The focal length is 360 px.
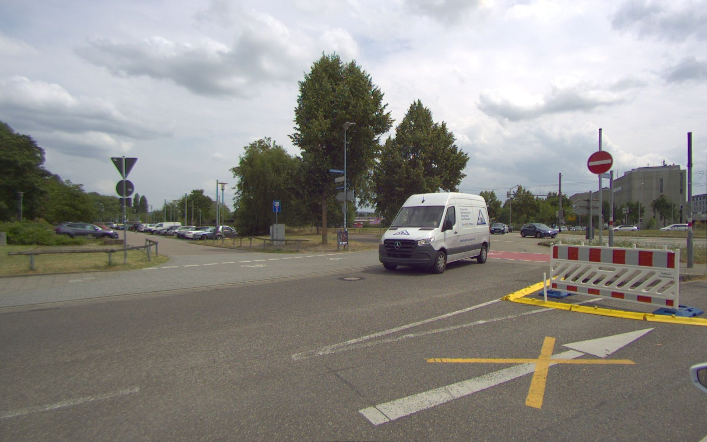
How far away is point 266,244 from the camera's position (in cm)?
2400

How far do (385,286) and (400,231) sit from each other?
12.0 ft

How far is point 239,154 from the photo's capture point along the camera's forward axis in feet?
145

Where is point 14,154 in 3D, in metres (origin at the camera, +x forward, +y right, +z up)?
(56.66, -53.46, 10.38)

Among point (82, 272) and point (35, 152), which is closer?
point (82, 272)

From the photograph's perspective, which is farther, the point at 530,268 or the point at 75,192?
the point at 75,192

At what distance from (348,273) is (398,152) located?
2128 cm

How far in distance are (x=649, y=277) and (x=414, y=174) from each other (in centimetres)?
2078

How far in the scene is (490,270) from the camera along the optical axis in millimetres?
10848

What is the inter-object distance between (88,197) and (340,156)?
103 feet

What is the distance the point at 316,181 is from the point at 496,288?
1628 cm

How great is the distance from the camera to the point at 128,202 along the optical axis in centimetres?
1272

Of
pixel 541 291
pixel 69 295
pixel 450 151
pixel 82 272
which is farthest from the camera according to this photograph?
pixel 450 151

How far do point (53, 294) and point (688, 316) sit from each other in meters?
11.7

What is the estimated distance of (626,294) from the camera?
21.5 ft

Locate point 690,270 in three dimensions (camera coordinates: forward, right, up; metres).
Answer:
(10.21, 9.42, -1.28)

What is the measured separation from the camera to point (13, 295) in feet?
24.9

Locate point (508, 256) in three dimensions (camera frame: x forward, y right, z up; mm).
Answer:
(15979, 6698, -1378)

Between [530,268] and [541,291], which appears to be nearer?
[541,291]

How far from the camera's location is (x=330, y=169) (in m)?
20.3

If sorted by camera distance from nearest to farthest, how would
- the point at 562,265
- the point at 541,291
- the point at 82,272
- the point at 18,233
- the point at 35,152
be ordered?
the point at 541,291 → the point at 82,272 → the point at 562,265 → the point at 18,233 → the point at 35,152

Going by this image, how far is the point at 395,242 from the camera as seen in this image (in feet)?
38.2

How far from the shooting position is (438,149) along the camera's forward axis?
29.6 meters
